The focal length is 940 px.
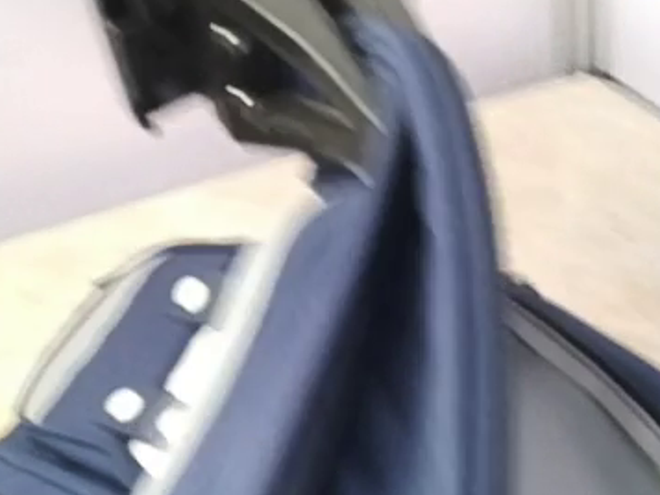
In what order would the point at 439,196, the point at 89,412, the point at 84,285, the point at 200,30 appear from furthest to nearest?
the point at 84,285 → the point at 89,412 → the point at 200,30 → the point at 439,196

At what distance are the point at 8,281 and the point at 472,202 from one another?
57.7 centimetres

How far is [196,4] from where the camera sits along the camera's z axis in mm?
254

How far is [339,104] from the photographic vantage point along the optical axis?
23.4cm

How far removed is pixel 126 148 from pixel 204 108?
0.07m

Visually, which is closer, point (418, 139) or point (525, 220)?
point (418, 139)

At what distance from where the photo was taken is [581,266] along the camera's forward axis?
62.2 cm

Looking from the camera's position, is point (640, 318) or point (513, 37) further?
point (513, 37)

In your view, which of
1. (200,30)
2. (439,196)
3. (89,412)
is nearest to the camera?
(439,196)

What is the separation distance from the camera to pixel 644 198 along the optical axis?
2.241 ft

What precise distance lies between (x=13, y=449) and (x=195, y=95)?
9.07 inches

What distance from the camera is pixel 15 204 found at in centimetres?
77.9

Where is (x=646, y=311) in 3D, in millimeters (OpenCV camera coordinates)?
(198, 39, 576)

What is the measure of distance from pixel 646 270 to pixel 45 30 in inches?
19.05

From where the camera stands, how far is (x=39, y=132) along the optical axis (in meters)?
0.76

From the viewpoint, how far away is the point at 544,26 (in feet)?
2.94

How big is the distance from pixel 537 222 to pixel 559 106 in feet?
0.64

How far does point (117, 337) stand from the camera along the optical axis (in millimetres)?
452

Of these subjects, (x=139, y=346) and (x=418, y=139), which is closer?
(x=418, y=139)

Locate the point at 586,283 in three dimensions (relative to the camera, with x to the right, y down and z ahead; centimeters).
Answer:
(16.8, 2.3, 60.7)

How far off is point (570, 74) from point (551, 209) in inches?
10.63

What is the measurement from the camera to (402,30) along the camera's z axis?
0.23 meters

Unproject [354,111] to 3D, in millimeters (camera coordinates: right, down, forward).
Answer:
(6, -33, 230)
